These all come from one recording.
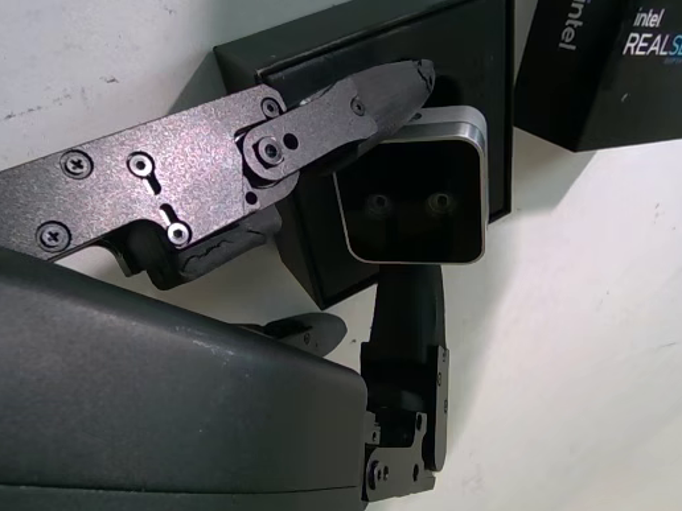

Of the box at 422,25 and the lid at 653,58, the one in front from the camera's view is the box.
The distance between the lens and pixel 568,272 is 0.33 metres.
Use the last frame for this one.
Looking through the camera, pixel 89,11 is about 0.14 metres away.
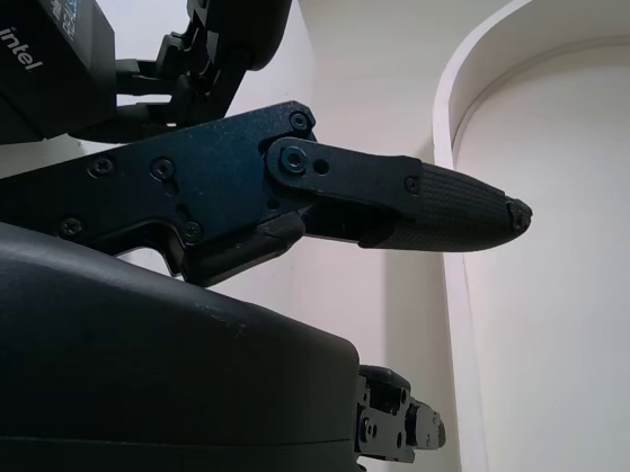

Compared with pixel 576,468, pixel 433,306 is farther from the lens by 0.25 metres.
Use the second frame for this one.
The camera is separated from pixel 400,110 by 1.17 metres.
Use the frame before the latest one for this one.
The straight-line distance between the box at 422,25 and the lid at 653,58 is 0.11 metres.
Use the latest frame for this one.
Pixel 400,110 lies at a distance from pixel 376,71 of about 0.17 metres.
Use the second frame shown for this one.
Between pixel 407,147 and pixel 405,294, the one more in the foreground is pixel 405,294.
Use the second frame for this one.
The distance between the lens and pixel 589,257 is 0.82 metres.
